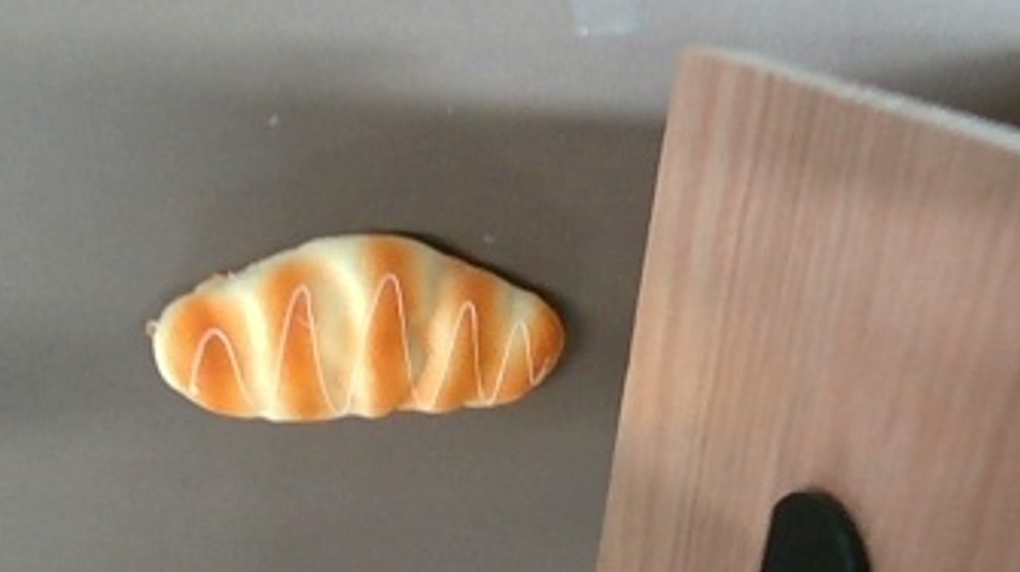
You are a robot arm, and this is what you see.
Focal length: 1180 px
Q: Find the true width of the orange-and-white striped bread roll at (354, 324).
A: 5.9 cm
Q: I need the length of the orange-and-white striped bread roll at (354, 324).
A: 13.2 cm
